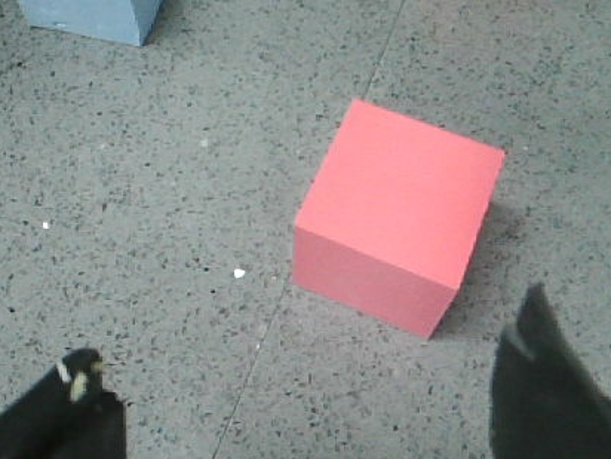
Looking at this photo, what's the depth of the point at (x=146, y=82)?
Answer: 355 mm
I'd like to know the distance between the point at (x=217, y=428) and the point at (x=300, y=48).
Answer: 189 mm
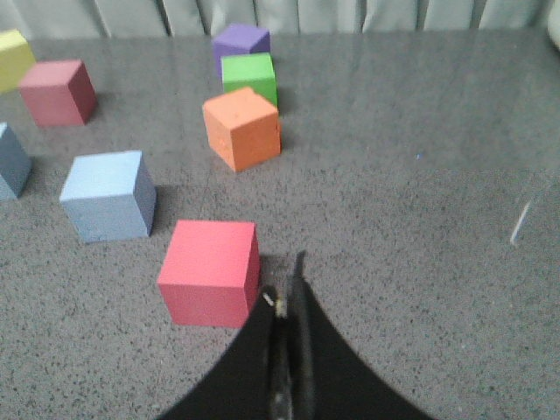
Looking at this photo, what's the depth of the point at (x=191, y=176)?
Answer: 468 mm
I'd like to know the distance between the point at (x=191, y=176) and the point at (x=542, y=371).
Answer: 355 mm
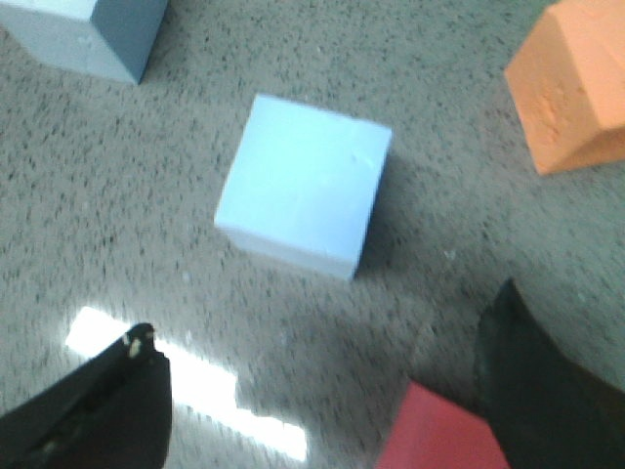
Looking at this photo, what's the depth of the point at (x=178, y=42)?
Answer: 282 mm
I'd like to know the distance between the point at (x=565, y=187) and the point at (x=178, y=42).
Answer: 230 mm
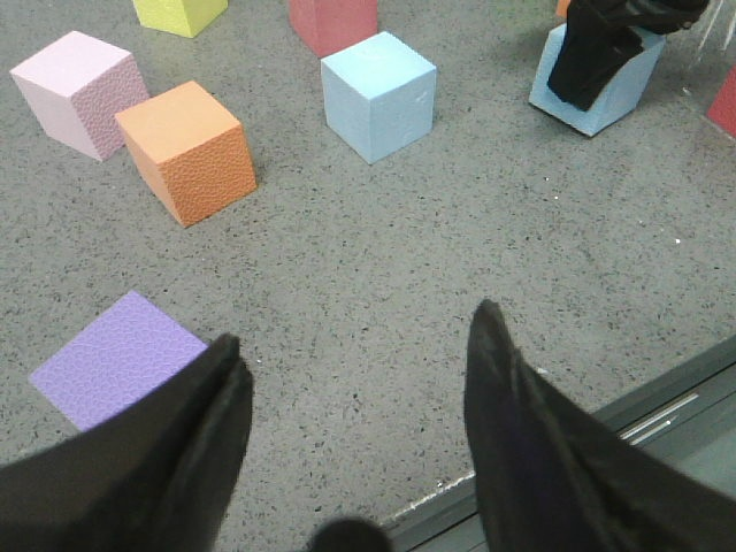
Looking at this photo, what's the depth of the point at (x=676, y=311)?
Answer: 336 mm
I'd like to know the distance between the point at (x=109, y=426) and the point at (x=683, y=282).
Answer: 354 mm
